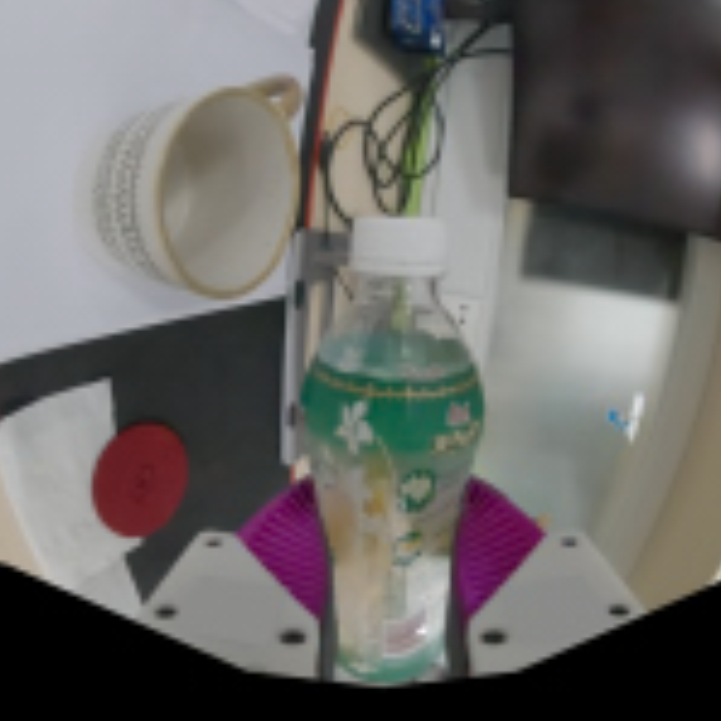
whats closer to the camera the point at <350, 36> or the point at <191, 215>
point at <191, 215>
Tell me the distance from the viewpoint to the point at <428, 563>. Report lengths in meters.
0.123
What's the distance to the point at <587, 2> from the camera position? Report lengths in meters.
0.273
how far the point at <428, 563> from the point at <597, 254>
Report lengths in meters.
0.495
